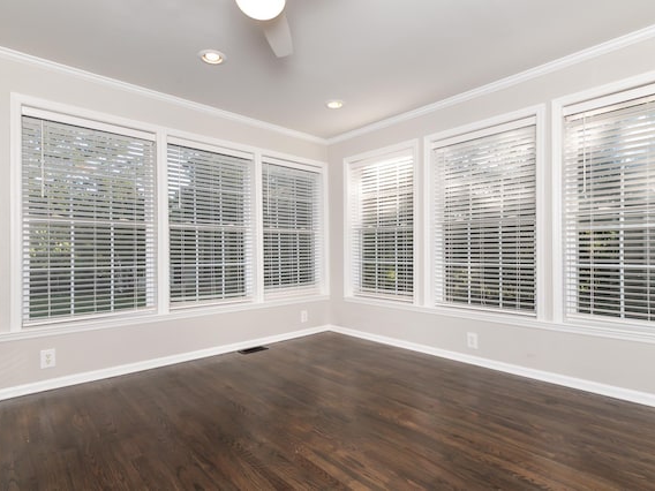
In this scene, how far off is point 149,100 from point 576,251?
13.9 feet

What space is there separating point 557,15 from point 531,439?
2.81 metres

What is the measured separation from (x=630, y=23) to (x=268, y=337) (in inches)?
176

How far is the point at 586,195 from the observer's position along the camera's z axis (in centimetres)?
311

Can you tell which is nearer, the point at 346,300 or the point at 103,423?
the point at 103,423

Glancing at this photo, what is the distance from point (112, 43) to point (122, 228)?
160 cm

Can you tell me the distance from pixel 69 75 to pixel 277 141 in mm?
2283

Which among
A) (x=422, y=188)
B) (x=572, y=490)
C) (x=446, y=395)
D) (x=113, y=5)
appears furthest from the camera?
(x=422, y=188)

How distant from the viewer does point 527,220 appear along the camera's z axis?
3.45 meters

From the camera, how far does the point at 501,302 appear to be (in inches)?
144

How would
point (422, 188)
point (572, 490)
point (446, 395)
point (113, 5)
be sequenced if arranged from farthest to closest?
point (422, 188) > point (446, 395) > point (113, 5) > point (572, 490)

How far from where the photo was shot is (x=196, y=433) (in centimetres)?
235

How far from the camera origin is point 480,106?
376 centimetres

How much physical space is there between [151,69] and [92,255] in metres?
1.75

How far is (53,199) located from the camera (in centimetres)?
316

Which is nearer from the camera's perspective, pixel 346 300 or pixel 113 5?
pixel 113 5

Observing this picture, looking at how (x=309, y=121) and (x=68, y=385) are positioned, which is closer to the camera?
(x=68, y=385)

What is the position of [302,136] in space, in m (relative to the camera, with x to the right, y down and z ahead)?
(-0.35, -1.52, 5.11)

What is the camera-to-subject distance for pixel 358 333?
16.2 feet

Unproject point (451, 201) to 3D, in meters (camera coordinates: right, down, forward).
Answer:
(1.35, -0.48, 4.03)

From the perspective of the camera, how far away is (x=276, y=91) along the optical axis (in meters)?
3.70

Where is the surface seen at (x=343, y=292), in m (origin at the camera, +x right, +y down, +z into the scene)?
(0.22, 0.66, 5.17)

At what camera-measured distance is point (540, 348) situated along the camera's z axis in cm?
330
